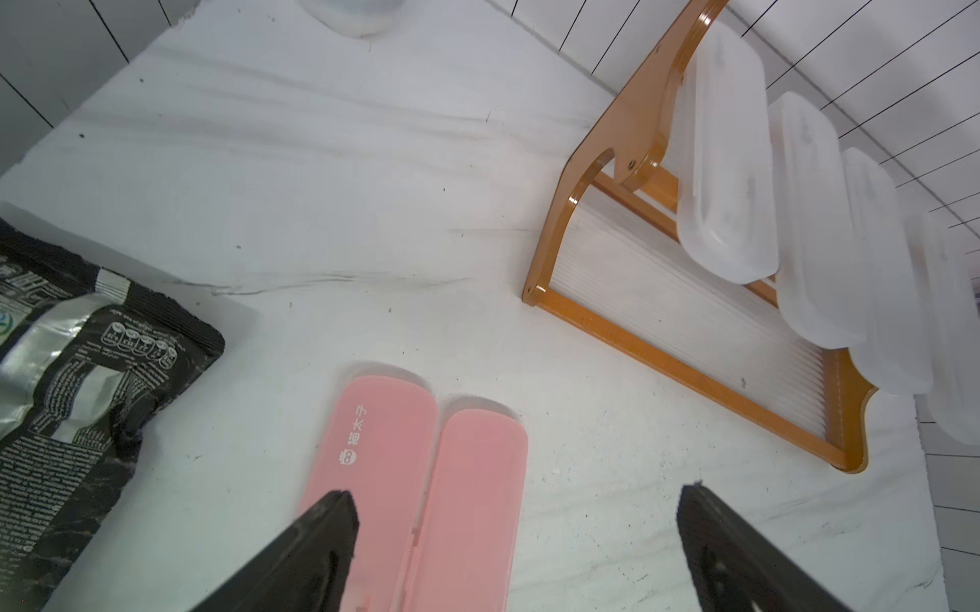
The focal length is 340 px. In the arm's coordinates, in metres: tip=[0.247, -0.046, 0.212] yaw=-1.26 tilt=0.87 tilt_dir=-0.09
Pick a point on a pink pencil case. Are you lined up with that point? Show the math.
Pink pencil case: pixel (437, 566)
Spot straight below the gripper: (400, 452)
Offset right in the picture ≈ 0.034 m
Offset up in the picture ≈ -0.077 m
Picture right, in the arm's axes = (cos(yaw), sin(yaw)) = (cos(-1.26), sin(-1.26)) = (0.306, -0.952)
Picture up, in the arm's axes = (-sin(yaw), cos(yaw)) = (0.952, 0.306)
Move = offset right · picture right + offset up · picture up = 0.034 · (0.306, -0.952) + (-0.077) · (0.952, 0.306) = (-0.063, -0.056) m
Target = tip + move = (0.247, -0.046) + (-0.063, -0.056) = (0.184, -0.102) m
Length of the move = √((-0.063)² + (-0.056)²) = 0.084 m
Lined up (within 0.02 m)? 0.084 ≥ 0.02, so no
